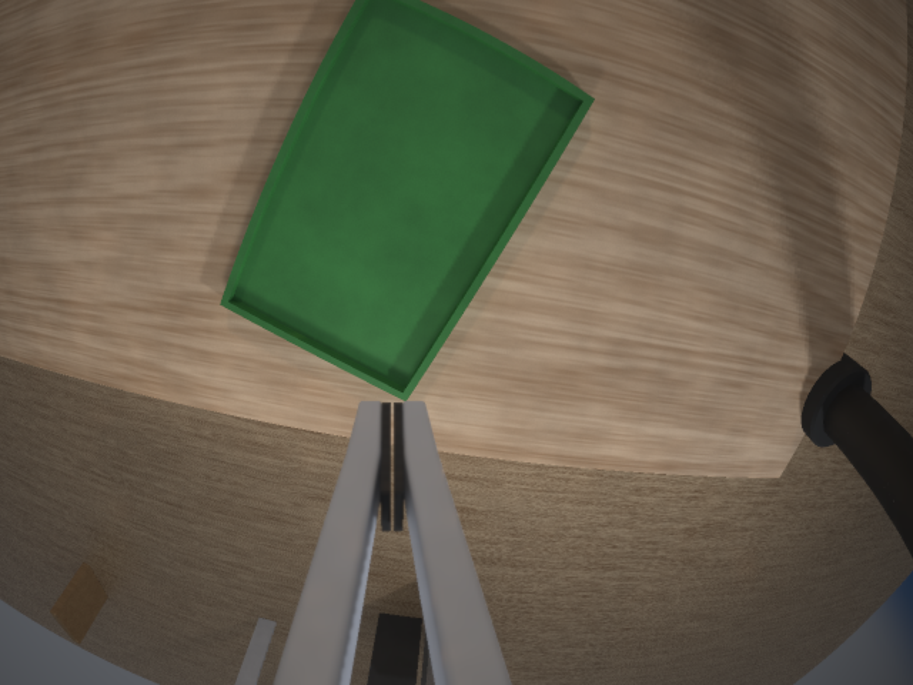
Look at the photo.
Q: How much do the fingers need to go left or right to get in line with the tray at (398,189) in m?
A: That's 0.004 metres to the right.
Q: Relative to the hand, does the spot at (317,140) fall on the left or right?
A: Left, that's it.
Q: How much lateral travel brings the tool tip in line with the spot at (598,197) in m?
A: For the spot at (598,197): 0.131 metres to the right.
